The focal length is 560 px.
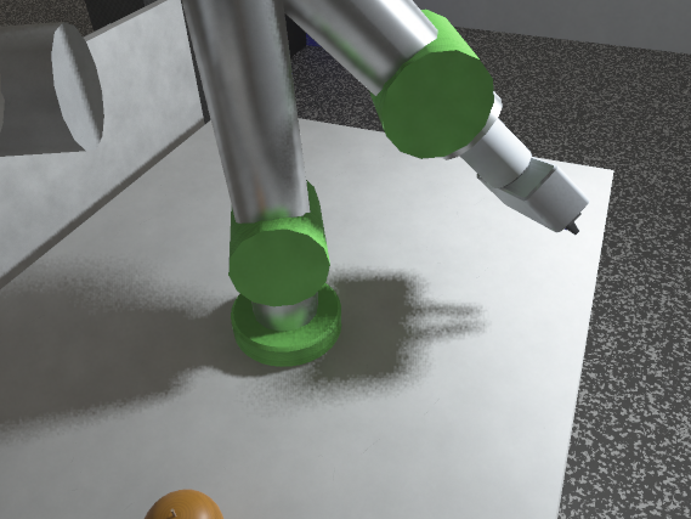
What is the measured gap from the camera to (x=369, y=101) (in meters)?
2.849

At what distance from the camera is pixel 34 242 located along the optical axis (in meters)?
0.906

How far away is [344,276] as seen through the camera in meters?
0.784

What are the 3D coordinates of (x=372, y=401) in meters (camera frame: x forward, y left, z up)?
(0.621, -0.030, -0.160)

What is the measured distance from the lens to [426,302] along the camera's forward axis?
744 mm

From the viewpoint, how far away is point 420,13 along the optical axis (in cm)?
51.8

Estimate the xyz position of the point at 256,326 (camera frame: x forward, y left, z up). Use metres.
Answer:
(0.664, 0.107, -0.081)

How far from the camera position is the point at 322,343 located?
0.656 m

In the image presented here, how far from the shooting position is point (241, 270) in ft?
1.862

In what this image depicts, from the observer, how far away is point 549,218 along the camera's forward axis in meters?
0.586

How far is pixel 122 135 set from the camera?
3.428 ft
